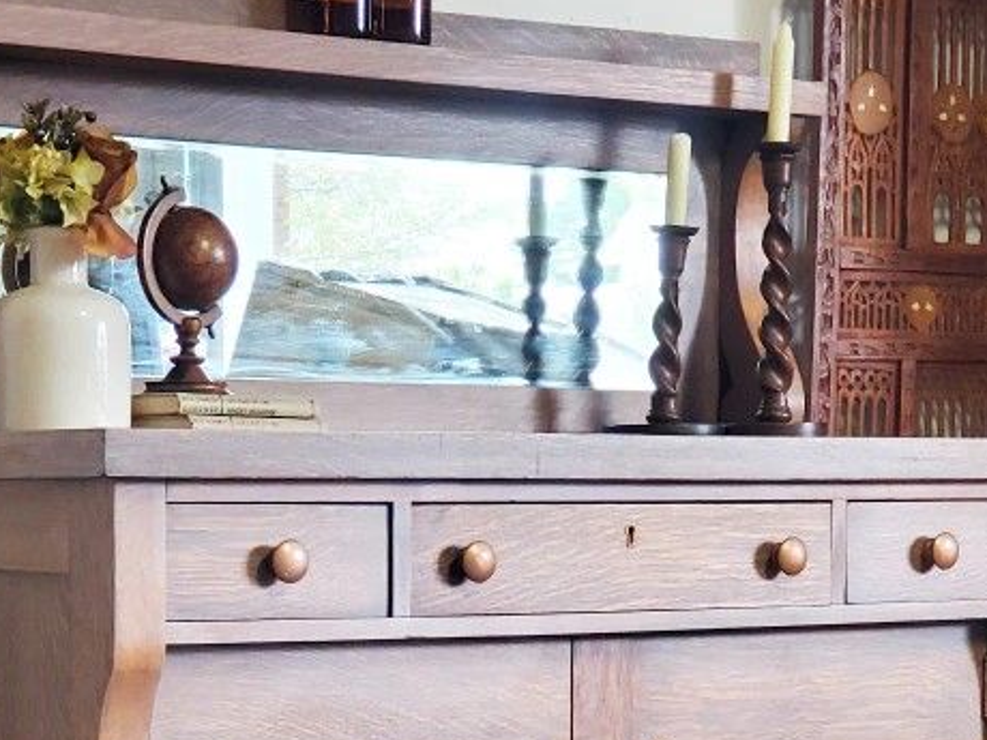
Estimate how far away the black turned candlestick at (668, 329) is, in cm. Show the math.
Edge pixels: (665, 223), (664, 435)
Physical size ≈ 23.7 cm
Size in the image = √((665 - 664)² + (435 - 223)²) = 212 px
Focal length ≈ 2780 px
Depth = focal length × physical size / size in the image = 2780 × 23.7 / 212 = 310.8 cm
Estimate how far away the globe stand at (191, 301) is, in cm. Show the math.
Edge pixels: (179, 188), (175, 394)
Physical size ≈ 20.5 cm
Size in the image = √((179 - 175)² + (394 - 188)²) = 206 px
Depth = focal length × physical size / size in the image = 2780 × 20.5 / 206 = 276.7 cm
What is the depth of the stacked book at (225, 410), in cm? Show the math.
Edge pixels: (131, 408), (317, 410)
Physical size ≈ 17.9 cm
Size in the image = √((317 - 131)² + (410 - 408)²) = 186 px
Depth = focal length × physical size / size in the image = 2780 × 17.9 / 186 = 267.5 cm
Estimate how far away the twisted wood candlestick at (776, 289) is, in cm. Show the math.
Edge pixels: (762, 142), (774, 436)
Physical size ≈ 32.9 cm
Size in the image = √((774 - 762)² + (436 - 142)²) = 294 px
Depth = focal length × physical size / size in the image = 2780 × 32.9 / 294 = 311.1 cm
